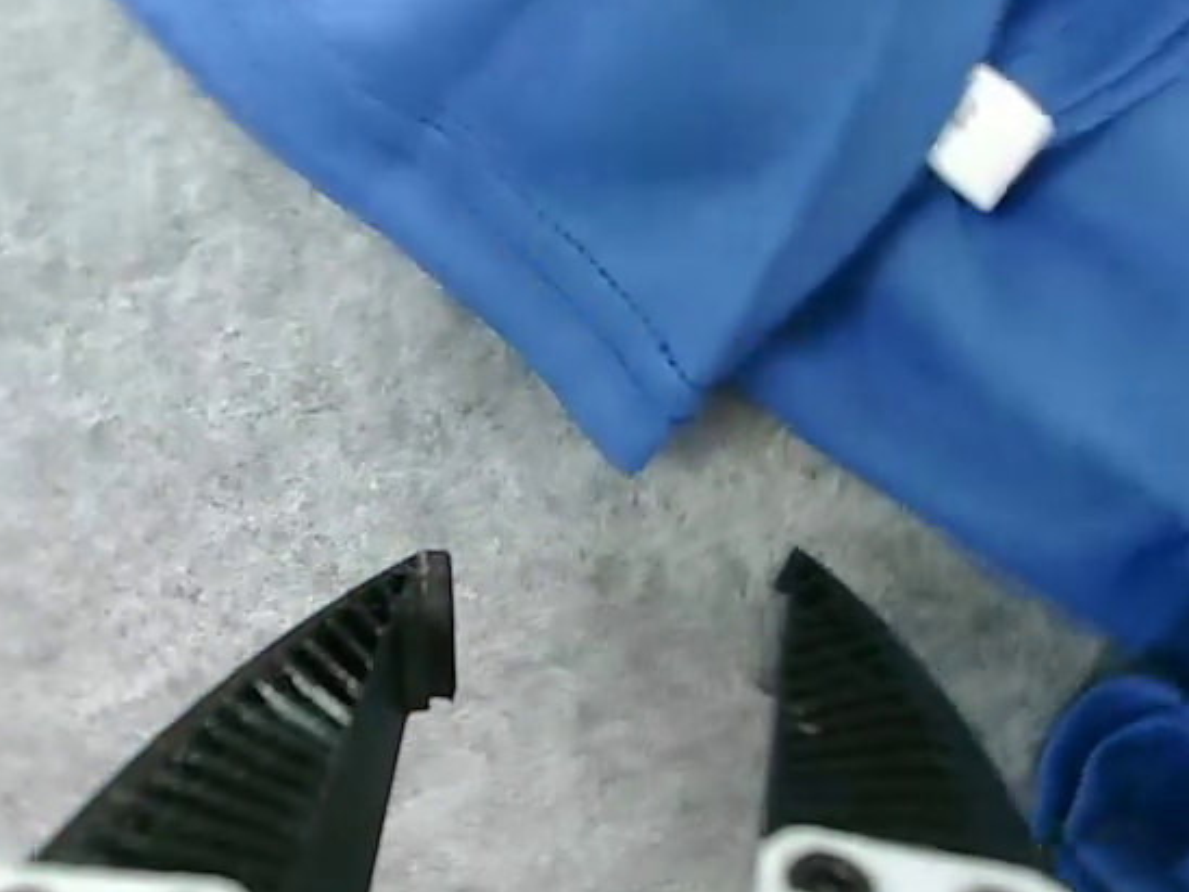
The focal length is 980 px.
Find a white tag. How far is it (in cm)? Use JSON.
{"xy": [988, 137], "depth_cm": 12.7}
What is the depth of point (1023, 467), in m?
0.143
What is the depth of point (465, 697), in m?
0.164
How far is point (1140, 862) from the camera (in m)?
0.149
